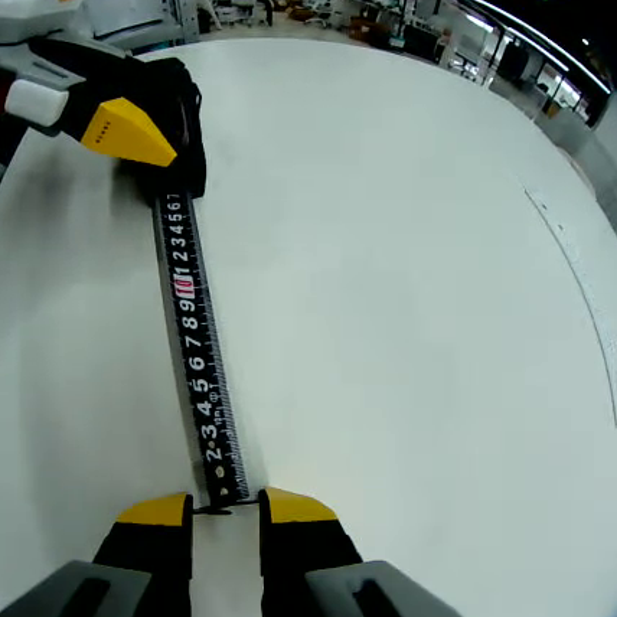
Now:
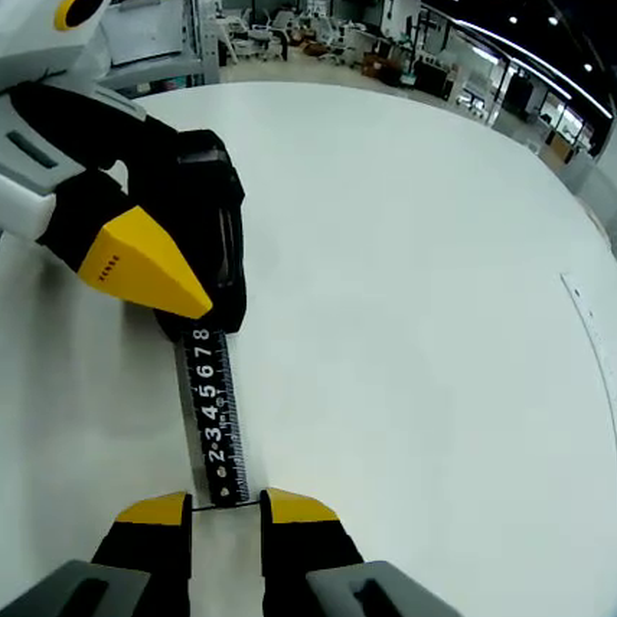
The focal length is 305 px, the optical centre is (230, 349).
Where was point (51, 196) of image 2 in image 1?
[66, 92]
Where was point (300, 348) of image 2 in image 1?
[254, 205]
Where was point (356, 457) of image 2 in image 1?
[308, 281]
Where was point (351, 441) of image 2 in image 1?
[301, 269]
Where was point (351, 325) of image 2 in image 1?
[298, 190]
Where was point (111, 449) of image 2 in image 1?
[96, 289]
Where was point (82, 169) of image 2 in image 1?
[85, 79]
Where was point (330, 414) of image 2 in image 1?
[281, 248]
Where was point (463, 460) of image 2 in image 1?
[419, 299]
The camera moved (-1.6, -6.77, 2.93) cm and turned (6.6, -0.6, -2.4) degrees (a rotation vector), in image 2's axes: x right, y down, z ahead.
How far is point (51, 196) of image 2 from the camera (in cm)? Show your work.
Match in image 1: (66, 92)
Lens distortion: too large to triangulate
Depth by eye ≈ 7.7 cm
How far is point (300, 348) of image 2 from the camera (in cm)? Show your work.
Match in image 1: (254, 205)
Lens distortion: too large to triangulate
Depth by eye ≈ 15.5 cm
